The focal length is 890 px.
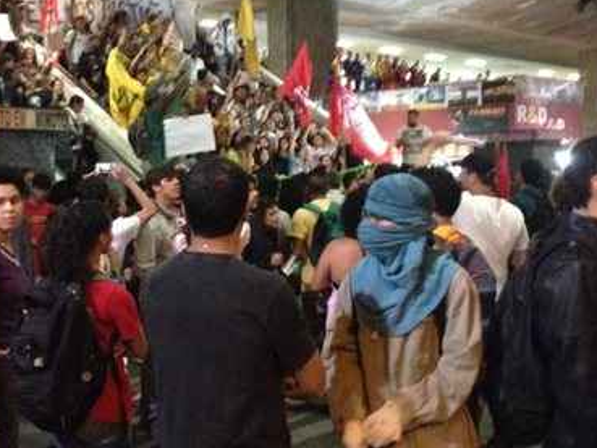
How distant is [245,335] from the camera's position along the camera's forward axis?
8.33 ft

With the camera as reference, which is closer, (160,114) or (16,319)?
(16,319)

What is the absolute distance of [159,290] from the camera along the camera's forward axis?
2679 millimetres

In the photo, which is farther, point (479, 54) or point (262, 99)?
point (479, 54)

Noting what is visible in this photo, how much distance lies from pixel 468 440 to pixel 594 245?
0.77 metres

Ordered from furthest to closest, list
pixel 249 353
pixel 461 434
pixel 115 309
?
pixel 115 309
pixel 461 434
pixel 249 353

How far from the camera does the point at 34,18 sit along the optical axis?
1263cm

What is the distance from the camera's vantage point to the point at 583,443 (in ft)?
9.41

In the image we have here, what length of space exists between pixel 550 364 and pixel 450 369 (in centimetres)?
33

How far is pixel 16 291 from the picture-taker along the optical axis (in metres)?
3.92

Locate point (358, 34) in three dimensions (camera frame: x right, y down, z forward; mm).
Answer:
(1494, -4732, 22095)

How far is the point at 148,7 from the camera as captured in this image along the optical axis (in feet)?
41.4

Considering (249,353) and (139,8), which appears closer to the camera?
(249,353)

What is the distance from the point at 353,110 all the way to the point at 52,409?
1141cm

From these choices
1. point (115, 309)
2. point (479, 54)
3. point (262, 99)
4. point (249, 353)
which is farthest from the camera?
point (479, 54)

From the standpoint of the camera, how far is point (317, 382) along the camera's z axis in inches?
105

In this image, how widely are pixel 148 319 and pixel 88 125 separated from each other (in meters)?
8.57

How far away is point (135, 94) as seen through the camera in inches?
440

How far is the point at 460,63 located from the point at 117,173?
21.9m

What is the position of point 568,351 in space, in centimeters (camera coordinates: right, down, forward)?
(85, 40, 284)

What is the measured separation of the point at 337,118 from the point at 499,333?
1128cm

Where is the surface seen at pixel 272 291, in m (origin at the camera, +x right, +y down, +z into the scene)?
(-0.08, 0.20, 2.56)

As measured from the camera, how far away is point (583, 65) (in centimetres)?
2443
